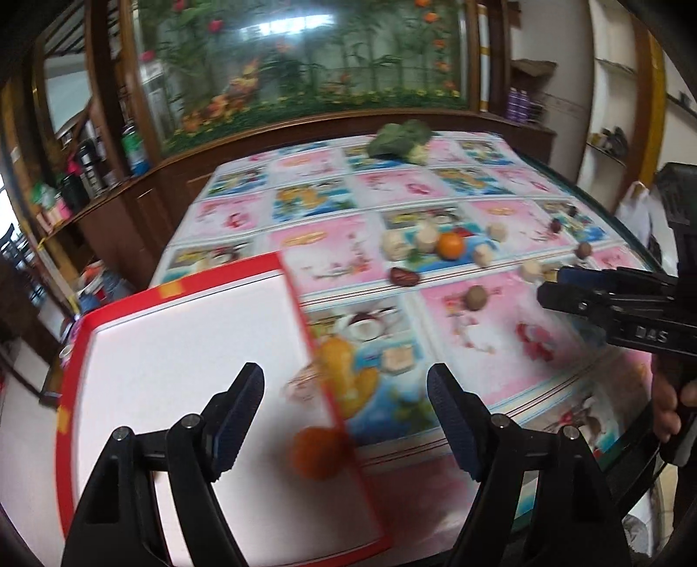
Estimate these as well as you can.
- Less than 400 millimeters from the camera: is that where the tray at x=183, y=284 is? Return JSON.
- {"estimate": true}
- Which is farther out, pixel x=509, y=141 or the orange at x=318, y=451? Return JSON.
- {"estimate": "pixel x=509, y=141"}
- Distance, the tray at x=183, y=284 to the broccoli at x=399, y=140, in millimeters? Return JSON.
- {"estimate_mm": 450}
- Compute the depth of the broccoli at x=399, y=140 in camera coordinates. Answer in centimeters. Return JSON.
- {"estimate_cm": 45.3}
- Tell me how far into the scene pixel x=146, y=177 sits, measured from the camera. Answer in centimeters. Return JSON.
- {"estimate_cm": 99.1}
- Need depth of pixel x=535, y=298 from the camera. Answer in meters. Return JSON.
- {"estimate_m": 0.222}
